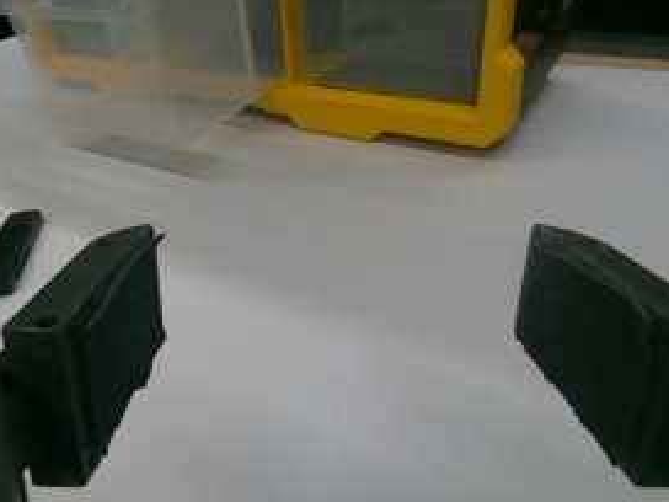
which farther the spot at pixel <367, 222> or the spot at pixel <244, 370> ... spot at pixel <367, 222>
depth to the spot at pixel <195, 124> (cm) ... 27.8
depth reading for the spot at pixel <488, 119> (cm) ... 27.7
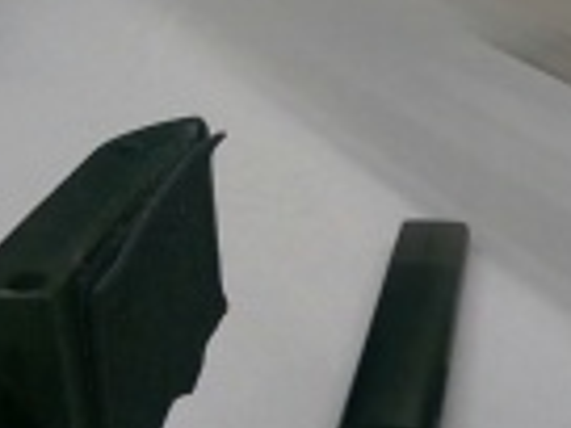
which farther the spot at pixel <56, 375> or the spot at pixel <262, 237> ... spot at pixel <262, 237>
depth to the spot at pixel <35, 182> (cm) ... 25.6
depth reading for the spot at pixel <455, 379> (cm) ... 18.0
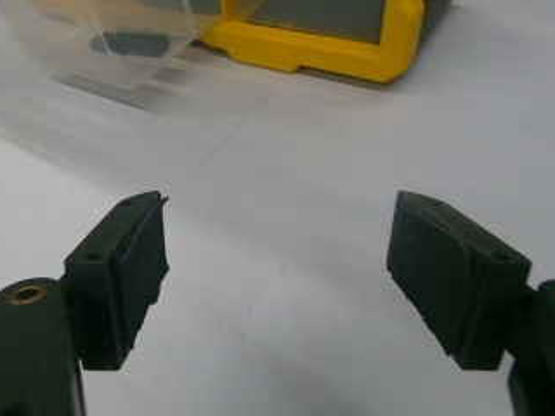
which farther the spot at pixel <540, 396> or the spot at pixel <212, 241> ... spot at pixel <212, 241>
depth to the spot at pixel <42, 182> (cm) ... 21.6
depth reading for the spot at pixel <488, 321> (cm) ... 7.6
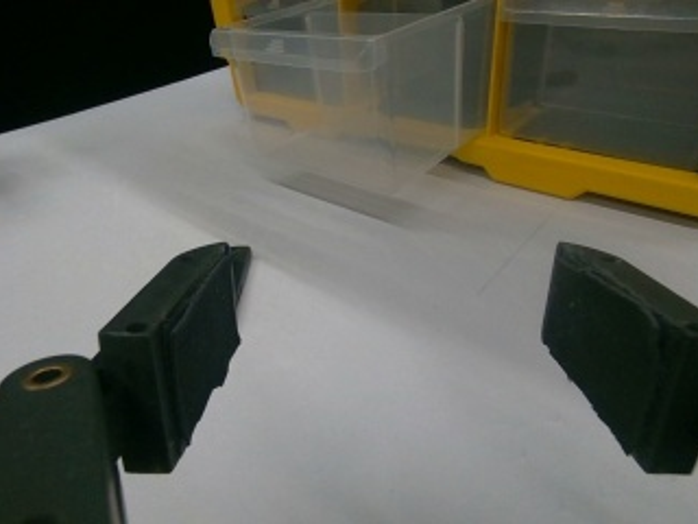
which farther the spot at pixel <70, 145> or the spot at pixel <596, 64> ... spot at pixel <70, 145>
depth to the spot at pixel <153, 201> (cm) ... 32.2
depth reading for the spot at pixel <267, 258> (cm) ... 25.4
